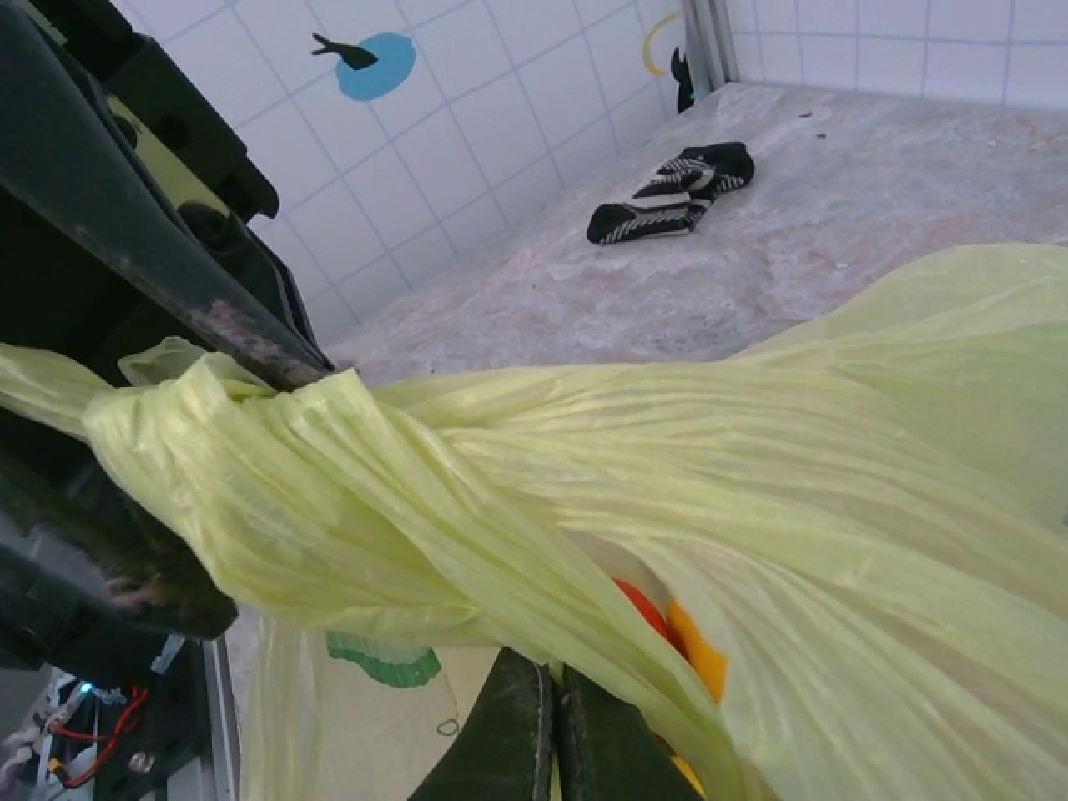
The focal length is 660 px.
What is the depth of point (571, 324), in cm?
53.7
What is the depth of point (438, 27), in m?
0.64
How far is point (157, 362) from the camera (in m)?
0.13
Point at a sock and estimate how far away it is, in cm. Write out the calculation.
Position in the image: (685, 187)
Edge pixels: (606, 244), (746, 151)
Size in pixels = sqrt((746 - 606)^2 + (244 - 151)^2) = 168 px
Physical size: about 15.5 cm
Distance from the camera = focal length * physical size / size in pixels = 660 * 15.5 / 168 = 60.9 cm
